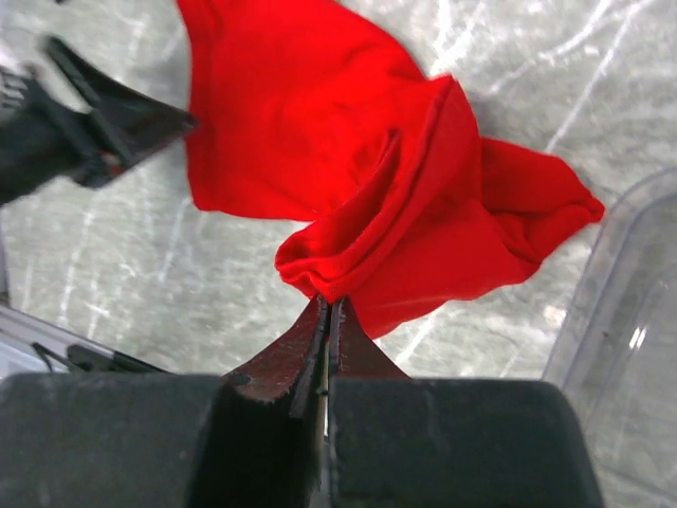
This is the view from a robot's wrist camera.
### Of the surface at (257,210) and the surface at (499,113), which one is farther from the camera?
Options: the surface at (257,210) | the surface at (499,113)
the surface at (257,210)

### The surface at (330,205) is how far from the camera?
Options: 362 mm | 508 mm
362 mm

### In this photo, does the surface at (257,34) lie less than 200 mm from the point the shot was taken from?
Options: Yes | No
No

### Now determine: the surface at (60,264) or the surface at (172,391), which is farther from the camera?
Options: the surface at (172,391) | the surface at (60,264)
the surface at (60,264)

### Please report the distance between the lens and the surface at (250,92).
Options: 385 mm | 204 mm
385 mm

